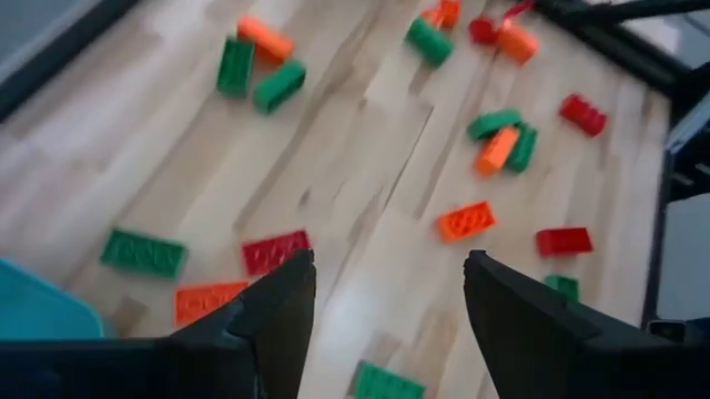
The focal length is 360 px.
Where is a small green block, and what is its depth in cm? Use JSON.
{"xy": [427, 39], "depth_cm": 47.3}
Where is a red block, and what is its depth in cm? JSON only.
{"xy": [560, 242], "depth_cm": 43.2}
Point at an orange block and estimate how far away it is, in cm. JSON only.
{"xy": [462, 223], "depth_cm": 40.6}
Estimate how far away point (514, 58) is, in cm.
54.0
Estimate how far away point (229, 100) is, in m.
0.401
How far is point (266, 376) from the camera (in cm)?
6.5
